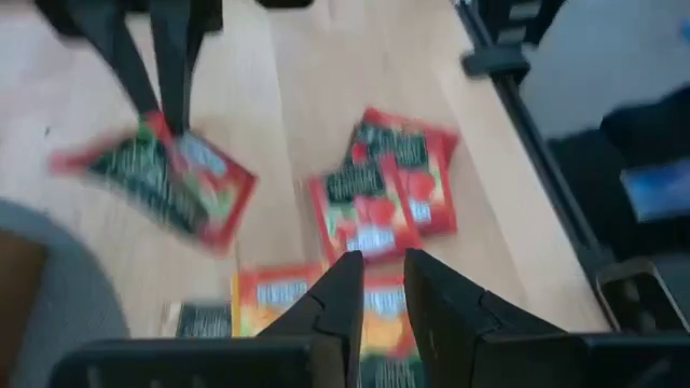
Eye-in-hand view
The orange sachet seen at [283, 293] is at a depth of 22.7 cm.
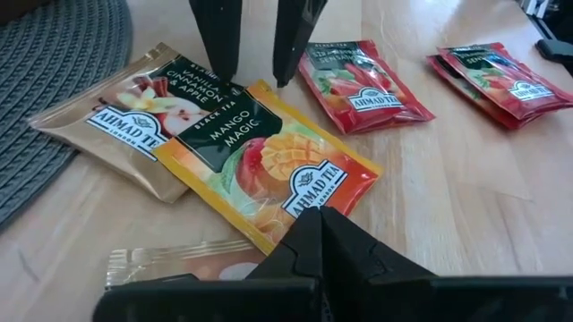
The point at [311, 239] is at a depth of 7.7 cm.
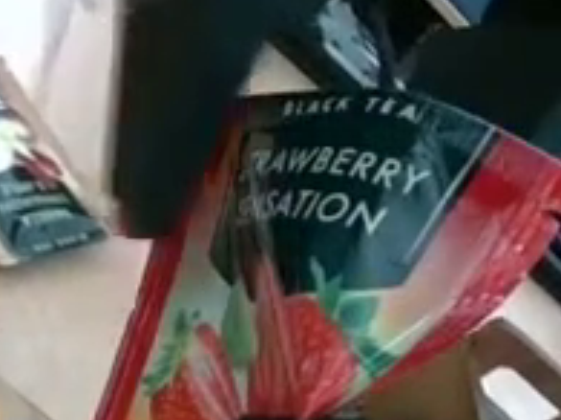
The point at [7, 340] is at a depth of 23.8 cm.
